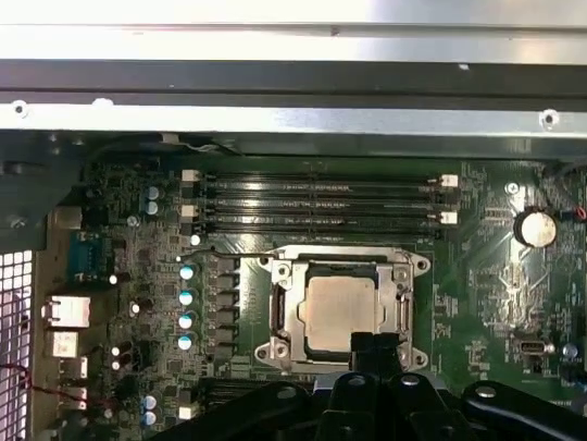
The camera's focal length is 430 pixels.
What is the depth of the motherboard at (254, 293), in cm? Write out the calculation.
Actual size ≈ 30.2 cm
Edge pixels: (51, 300), (583, 284)
Apparent size = √((583 - 51)² + (300 - 284)²) = 532 px
Distance = focal length × actual size / apparent size = 430 × 30.2 / 532 = 24.4 cm
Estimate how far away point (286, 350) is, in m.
0.251
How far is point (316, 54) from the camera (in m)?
0.290
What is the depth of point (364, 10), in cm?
28.7
